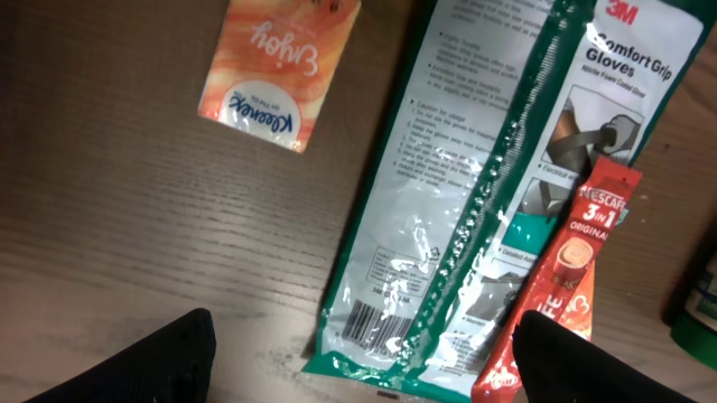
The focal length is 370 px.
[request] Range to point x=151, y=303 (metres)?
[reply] 0.213 metres.
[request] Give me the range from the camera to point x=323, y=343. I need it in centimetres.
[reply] 22.9 centimetres.
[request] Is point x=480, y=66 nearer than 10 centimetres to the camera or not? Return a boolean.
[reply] False
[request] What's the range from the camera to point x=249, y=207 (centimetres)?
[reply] 20.6 centimetres.
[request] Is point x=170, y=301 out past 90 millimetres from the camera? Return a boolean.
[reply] True
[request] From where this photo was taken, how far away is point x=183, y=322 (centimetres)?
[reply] 8.6 centimetres.
